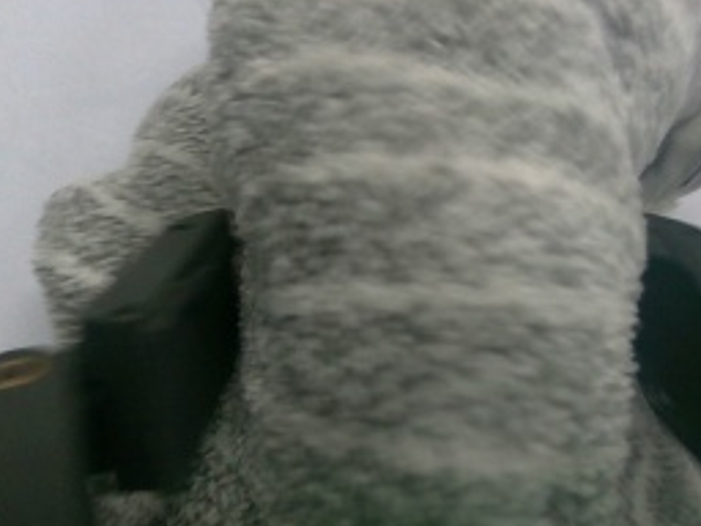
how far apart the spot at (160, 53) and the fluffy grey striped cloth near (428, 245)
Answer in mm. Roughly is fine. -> 115 mm
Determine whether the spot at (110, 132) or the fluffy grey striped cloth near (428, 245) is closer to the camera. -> The fluffy grey striped cloth near (428, 245)
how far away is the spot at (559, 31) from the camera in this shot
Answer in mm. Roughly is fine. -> 71 mm
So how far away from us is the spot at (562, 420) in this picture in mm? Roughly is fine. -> 68 mm
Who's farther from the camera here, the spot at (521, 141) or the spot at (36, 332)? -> The spot at (36, 332)
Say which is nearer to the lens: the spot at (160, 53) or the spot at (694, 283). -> The spot at (694, 283)
